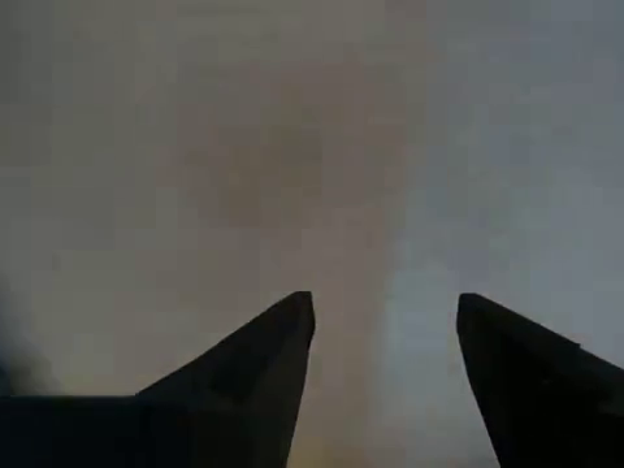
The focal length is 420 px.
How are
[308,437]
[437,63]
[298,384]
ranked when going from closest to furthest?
1. [298,384]
2. [437,63]
3. [308,437]

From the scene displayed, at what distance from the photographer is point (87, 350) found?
173 millimetres

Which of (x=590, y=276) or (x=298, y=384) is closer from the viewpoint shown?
(x=298, y=384)

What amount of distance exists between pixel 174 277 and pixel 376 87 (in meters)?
0.10

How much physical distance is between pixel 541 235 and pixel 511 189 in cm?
2.2

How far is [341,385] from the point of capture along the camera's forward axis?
0.567ft

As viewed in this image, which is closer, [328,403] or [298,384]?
[298,384]

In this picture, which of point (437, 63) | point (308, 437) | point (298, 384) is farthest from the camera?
point (308, 437)

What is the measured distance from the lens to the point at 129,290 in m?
0.16

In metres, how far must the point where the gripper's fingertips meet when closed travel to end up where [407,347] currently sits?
0.07

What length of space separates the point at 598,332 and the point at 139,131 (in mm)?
190

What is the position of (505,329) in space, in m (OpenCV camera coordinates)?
(0.037, 0.018, 0.079)

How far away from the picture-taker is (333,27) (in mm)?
130

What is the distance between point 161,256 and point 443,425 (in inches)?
5.36

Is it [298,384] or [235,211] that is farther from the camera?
[235,211]

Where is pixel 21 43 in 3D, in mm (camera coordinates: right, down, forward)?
(-90, -59, 137)

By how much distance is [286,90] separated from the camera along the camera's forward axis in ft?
0.45

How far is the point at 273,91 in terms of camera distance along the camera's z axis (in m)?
0.14

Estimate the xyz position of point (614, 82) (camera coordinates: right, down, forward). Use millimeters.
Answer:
(100, -50, 131)

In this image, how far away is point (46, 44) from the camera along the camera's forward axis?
137 millimetres

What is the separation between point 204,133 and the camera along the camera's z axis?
143 mm

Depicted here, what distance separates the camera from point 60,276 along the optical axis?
164 mm

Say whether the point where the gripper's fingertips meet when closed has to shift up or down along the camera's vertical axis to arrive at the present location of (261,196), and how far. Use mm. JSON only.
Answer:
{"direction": "up", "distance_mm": 32}

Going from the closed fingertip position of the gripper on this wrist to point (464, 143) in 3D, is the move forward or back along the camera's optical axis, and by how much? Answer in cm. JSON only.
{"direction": "forward", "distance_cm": 3.2}

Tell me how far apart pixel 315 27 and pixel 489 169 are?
74mm

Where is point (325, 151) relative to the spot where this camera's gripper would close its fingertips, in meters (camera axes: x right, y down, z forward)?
(-0.014, -0.047, 0.035)

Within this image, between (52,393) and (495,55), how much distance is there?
0.21 metres
